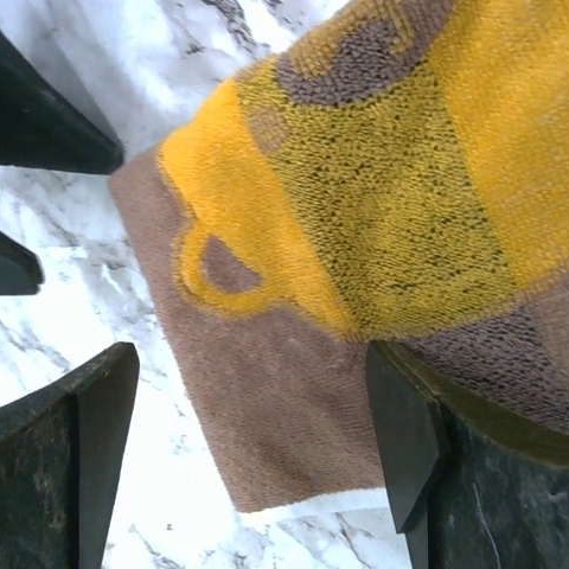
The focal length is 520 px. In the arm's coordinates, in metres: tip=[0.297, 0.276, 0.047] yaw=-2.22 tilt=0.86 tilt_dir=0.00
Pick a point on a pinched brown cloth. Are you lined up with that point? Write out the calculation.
Pinched brown cloth: at (470, 184)
Where the gripper would land if it went straight down: (289, 333)
Gap right in the image ~ 0.054 m
Gap up in the image ~ 0.048 m
Image right, in the arm's axes = (cos(yaw), sin(yaw)) = (cos(-2.22), sin(-2.22)) = (-0.605, -0.797)
Image up, in the arm's axes = (-sin(yaw), cos(yaw)) = (0.797, -0.605)
Move = gap right * image right + gap up * image up = 0.054 * (-0.605, -0.797) + 0.048 * (0.797, -0.605) = (0.006, -0.072) m
Goal = tip + move = (0.297, 0.276) + (0.006, -0.072) = (0.303, 0.204) m
Distance to move = sqrt(0.006**2 + (-0.072)**2) = 0.072 m
Lined up (within 0.02 m)? 0.072 >= 0.02, so no
